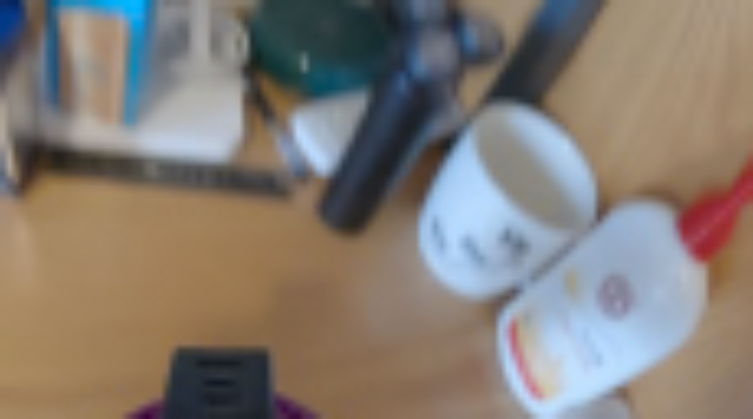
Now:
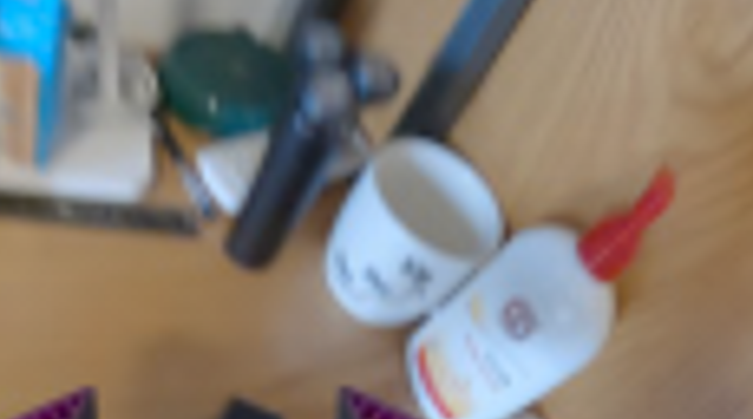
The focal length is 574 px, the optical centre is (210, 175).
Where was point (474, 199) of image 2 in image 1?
[571, 169]
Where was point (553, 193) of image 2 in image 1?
[650, 165]
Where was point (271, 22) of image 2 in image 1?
out of view
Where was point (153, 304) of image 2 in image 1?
[245, 269]
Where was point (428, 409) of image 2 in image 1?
[518, 387]
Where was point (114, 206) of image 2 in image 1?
[205, 166]
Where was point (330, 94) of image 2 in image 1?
[436, 55]
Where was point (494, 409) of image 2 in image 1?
[584, 389]
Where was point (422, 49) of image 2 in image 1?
[520, 8]
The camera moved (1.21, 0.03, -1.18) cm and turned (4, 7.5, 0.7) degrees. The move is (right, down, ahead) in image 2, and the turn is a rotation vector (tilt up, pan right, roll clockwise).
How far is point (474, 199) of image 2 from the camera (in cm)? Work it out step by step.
Same point in image 1: (571, 169)
Lens distortion: too large to triangulate
Depth ≈ 35.0 cm
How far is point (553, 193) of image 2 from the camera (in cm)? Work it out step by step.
Same point in image 1: (650, 165)
Lens distortion: too large to triangulate
Depth ≈ 30.1 cm
